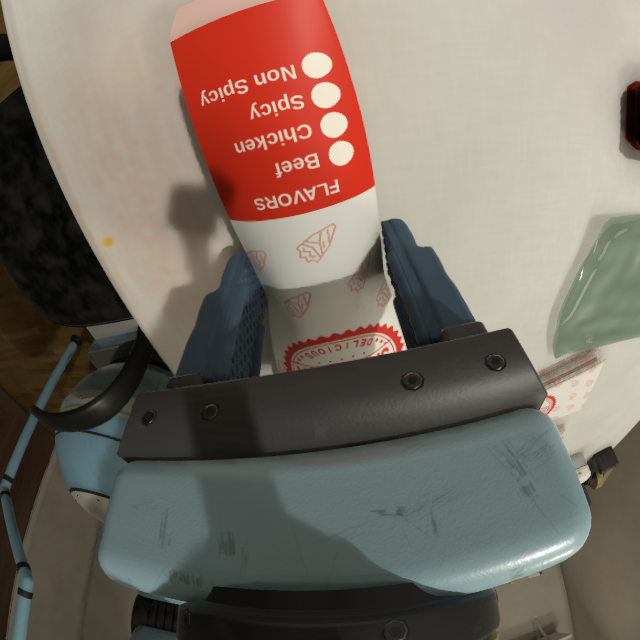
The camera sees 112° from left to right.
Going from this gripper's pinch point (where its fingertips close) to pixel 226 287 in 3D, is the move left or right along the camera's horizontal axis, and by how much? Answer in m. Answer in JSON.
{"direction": "left", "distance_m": 0.037}

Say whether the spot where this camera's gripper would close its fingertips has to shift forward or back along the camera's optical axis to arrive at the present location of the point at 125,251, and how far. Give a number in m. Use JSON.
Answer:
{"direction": "forward", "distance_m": 0.040}

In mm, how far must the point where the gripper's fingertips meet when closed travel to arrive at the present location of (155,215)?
111

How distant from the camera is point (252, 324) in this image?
0.132m

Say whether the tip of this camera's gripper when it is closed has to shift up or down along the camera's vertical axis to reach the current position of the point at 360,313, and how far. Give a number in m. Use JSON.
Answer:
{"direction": "down", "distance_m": 0.025}

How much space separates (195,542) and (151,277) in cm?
20.0

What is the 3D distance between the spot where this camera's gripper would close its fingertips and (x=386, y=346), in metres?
0.060

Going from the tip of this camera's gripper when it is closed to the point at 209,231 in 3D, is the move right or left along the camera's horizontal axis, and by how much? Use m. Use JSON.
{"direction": "left", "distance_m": 0.067}

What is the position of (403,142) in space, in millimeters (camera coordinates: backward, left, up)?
(-154, -45, 96)

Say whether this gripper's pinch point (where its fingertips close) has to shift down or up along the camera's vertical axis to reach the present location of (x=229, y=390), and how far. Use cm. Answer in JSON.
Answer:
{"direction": "down", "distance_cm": 4.4}

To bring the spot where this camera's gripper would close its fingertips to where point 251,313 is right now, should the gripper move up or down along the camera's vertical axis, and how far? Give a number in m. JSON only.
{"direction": "down", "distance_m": 0.025}

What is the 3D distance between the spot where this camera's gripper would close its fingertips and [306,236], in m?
0.036

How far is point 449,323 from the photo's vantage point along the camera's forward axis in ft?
0.270

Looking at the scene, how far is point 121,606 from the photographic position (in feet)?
4.951

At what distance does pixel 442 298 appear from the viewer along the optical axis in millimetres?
90

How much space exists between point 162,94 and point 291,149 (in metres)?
0.104

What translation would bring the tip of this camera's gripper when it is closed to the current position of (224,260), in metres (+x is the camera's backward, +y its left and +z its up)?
(-0.050, 0.061, 0.010)

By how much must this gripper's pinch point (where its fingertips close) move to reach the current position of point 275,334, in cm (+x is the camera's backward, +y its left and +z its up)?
(-2.1, 2.4, -3.6)

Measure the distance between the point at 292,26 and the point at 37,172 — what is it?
55.9 centimetres

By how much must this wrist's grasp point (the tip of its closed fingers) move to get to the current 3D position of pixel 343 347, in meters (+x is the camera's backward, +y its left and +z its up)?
(-0.007, -0.011, -0.041)
